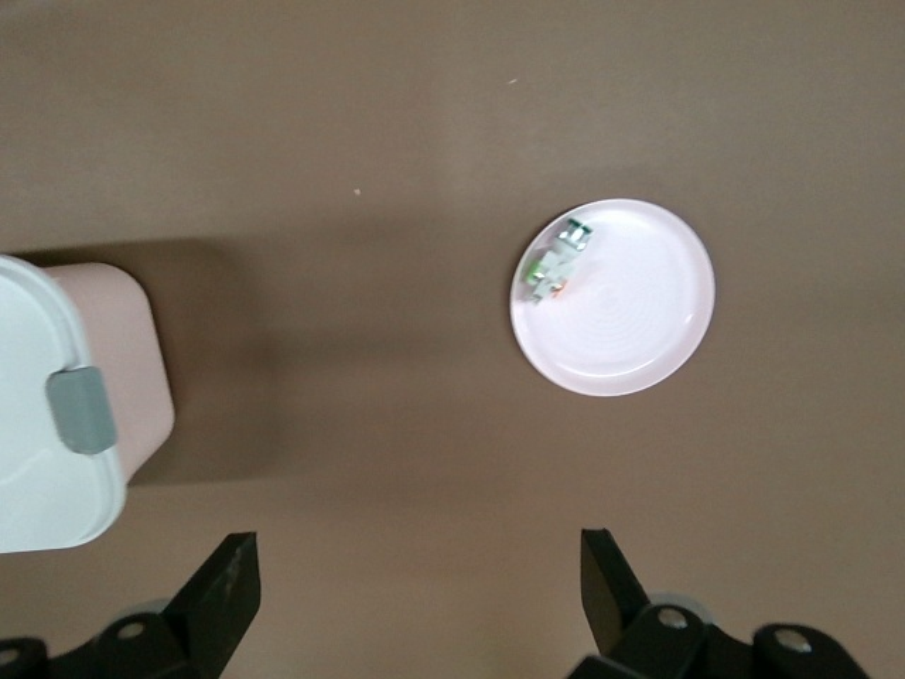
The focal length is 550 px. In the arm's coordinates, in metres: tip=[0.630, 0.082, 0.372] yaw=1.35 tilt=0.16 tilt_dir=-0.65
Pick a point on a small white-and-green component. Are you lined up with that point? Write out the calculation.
Small white-and-green component: at (547, 275)
Going straight down, the gripper lands at: (465, 303)
Error right in the image ≈ 0.074 m
Error up in the image ≈ 0.033 m
Image right, in the arm's axes = (cos(yaw), sin(yaw)) = (cos(1.35), sin(1.35)) = (0.219, 0.976)
Image up, in the arm's axes = (-sin(yaw), cos(yaw)) = (-0.976, 0.219)
Move = error right × image right + error up × image up = 0.074 × (0.219, 0.976) + 0.033 × (-0.976, 0.219) = (-0.016, 0.079) m
Target = tip + move = (0.630, 0.082) + (-0.016, 0.079) = (0.614, 0.161) m
Length of the move = √((-0.016)² + 0.079²) = 0.081 m
Lined up (within 0.02 m)? 0.081 ≥ 0.02, so no
